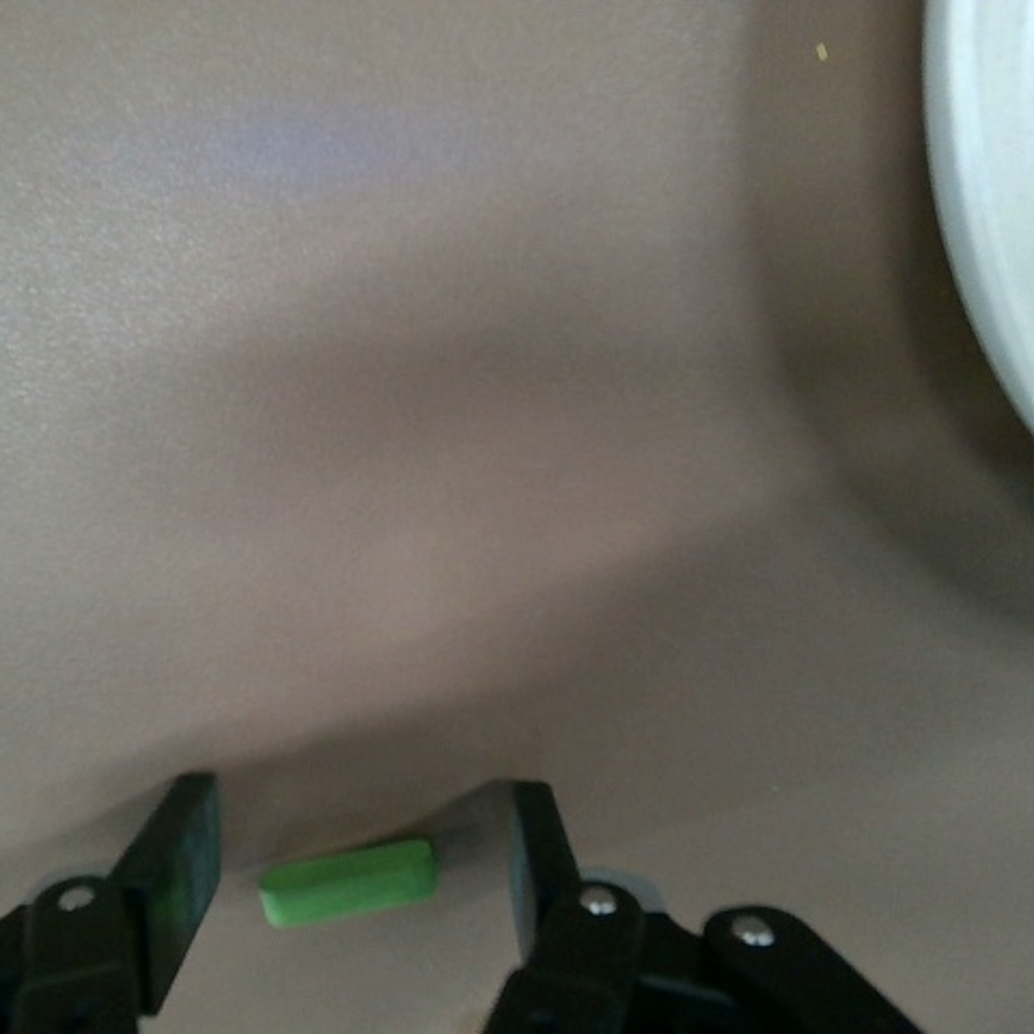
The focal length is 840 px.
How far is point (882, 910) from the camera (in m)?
0.17
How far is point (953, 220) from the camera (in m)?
0.11
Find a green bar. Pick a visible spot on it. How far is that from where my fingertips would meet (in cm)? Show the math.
Where the fingertips would meet: at (370, 823), depth ≈ 16.4 cm
Green bar: at (350, 884), depth ≈ 15.1 cm
Ahead = object depth - fingertip depth = 15.1 - 16.4 = -1.3 cm
Right of the fingertips ≈ -0.3 cm
Down from the fingertips ≈ 0.6 cm
Distance = √(ahead² + right² + down²) = √((-1.3)² + (-0.3)² + 0.6²) = 1.5 cm
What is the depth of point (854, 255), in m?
0.14
